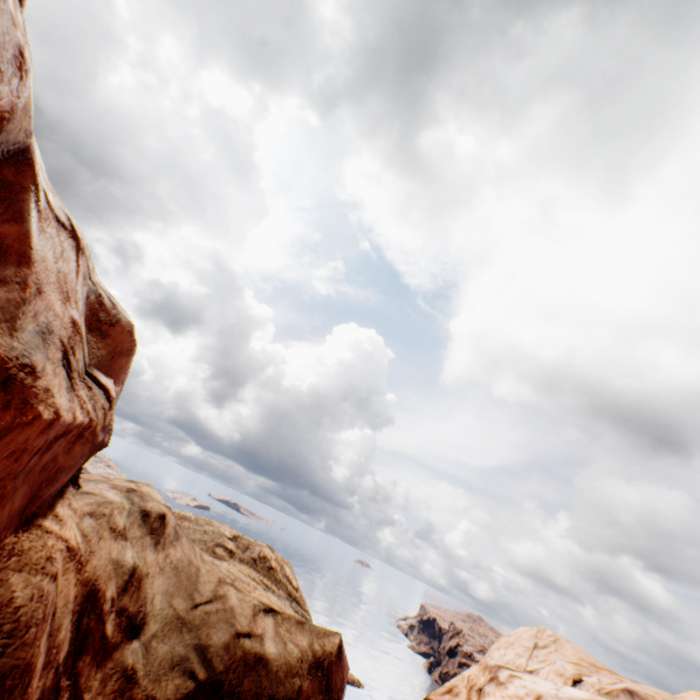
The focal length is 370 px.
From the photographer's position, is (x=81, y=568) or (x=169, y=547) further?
(x=169, y=547)

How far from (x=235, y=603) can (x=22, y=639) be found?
4.98m

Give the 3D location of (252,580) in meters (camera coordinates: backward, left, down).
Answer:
(-10.56, 2.71, 6.40)

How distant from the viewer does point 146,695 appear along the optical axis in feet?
18.3

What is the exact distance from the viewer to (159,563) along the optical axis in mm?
7992

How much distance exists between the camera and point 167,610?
7.09m

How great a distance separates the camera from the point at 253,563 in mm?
11607

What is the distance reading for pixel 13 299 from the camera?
4.02 meters

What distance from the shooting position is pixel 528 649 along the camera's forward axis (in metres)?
55.8

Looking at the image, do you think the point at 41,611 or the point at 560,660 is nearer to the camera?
the point at 41,611

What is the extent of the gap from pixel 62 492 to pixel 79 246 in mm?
3892

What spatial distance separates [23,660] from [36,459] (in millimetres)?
1988

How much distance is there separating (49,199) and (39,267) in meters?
1.35

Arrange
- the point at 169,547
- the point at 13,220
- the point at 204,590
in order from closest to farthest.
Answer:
the point at 13,220
the point at 204,590
the point at 169,547

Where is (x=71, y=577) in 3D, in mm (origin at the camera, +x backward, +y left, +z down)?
(-5203, 3774, 3089)

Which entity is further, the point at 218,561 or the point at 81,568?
the point at 218,561

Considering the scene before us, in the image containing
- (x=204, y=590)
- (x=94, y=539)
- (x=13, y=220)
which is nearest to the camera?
(x=13, y=220)

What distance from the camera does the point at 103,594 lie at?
19.0ft

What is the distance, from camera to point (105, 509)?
22.8 feet

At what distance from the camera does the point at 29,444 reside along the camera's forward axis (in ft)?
13.7

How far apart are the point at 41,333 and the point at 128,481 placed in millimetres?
6608

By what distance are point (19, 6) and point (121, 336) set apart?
19.5 ft

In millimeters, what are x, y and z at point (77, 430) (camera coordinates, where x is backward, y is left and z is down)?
(-5426, 3870, 1135)
